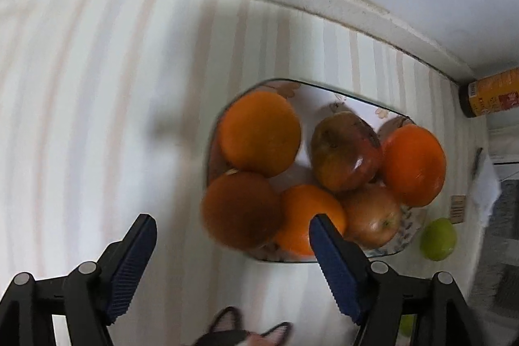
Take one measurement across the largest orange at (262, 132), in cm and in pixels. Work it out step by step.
Real size: about 5.9 cm
Edges: (220, 121), (300, 142)
Size in pixels = sqrt((300 - 220)^2 + (142 - 121)^2) = 83 px
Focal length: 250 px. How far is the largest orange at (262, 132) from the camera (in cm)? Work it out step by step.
Distance = focal length * real size / size in pixels = 250 * 5.9 / 83 = 17.8 cm
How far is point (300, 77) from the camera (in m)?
0.244
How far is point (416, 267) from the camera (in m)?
0.262
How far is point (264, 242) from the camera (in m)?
0.159
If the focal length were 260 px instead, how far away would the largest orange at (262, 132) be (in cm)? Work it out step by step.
Distance = focal length * real size / size in pixels = 260 * 5.9 / 83 = 18.5 cm
